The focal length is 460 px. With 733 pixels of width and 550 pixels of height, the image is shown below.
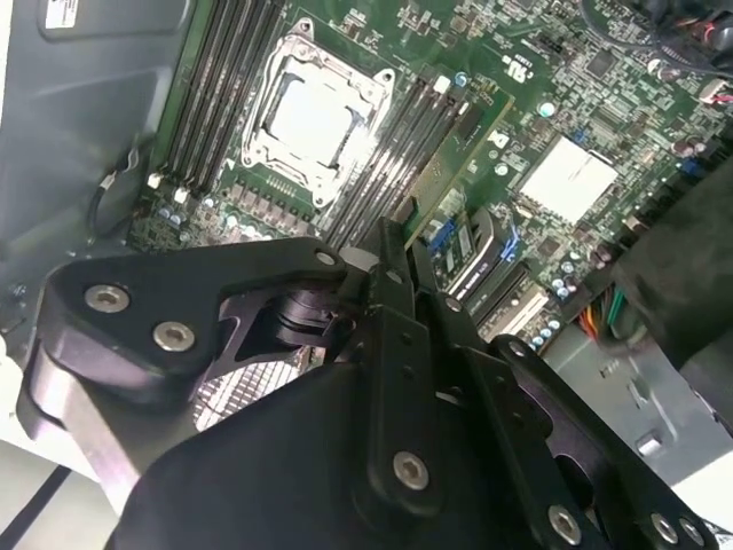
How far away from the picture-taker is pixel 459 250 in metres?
0.27

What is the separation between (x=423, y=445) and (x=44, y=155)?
229 mm

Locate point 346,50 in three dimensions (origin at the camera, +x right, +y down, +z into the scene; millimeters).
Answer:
(-11, -132, 270)

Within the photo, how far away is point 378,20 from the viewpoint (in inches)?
10.24

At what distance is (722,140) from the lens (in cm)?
26.7

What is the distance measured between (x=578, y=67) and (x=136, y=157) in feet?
0.94

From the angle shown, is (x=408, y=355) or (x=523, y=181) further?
(x=523, y=181)

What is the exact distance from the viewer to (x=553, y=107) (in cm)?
27.1

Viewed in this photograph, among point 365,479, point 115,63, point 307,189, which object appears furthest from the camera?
point 307,189

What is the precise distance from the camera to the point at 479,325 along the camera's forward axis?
346 mm

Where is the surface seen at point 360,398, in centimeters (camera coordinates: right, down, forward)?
(-0.1, 2.2, 8.0)

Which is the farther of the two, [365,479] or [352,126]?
[352,126]

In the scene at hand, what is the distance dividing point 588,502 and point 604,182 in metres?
0.24

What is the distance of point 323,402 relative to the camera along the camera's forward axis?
3.11 inches

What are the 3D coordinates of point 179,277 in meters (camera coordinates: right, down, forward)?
(-0.035, 0.001, 0.086)

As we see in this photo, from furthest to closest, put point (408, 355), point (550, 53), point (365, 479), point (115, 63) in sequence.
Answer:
1. point (550, 53)
2. point (115, 63)
3. point (408, 355)
4. point (365, 479)

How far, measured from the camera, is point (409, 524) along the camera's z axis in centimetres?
6.1

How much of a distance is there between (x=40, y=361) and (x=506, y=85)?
271mm

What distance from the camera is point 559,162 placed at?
0.28 metres

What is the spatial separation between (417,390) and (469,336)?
0.139 feet

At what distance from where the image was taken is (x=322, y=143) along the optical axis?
0.962 ft

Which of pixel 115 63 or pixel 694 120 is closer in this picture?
pixel 115 63
